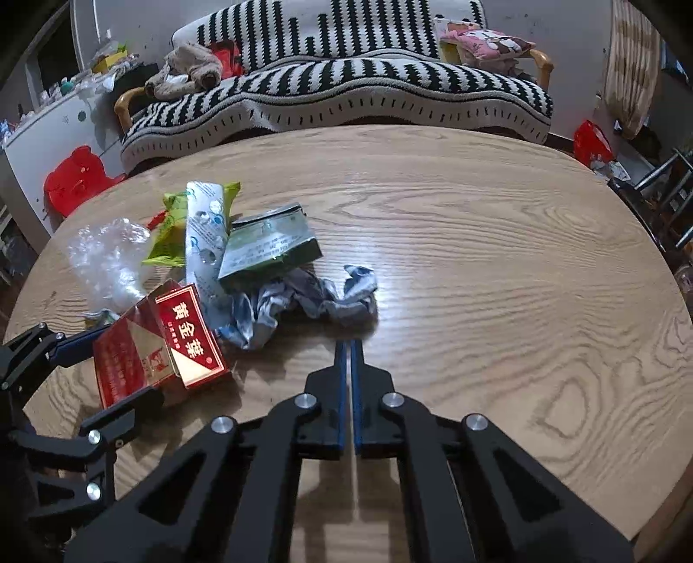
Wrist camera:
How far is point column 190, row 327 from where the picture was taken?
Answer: Roughly 4.8 in from the viewpoint.
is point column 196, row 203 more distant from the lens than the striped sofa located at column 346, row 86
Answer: no
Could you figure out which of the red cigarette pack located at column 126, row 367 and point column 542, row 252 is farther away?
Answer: Point column 542, row 252 sits farther back.
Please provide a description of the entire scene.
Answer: A wooden table with a curved edge occupies most of the view, with a cluster of crumpled wrappers, plastic and small boxes on its left side. Dark mechanical grippers extend into the foreground. Behind the table are a patterned sofa with wooden armrests, a cluttered white surface on the left and a curtain on the right.
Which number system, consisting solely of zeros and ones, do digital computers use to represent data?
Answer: The binary system
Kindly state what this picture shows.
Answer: The picture shows robotic grippers at a wooden table bearing assorted packaging and crumpled wrappers, in a room furnished with a sofa.
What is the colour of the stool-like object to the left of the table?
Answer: Red
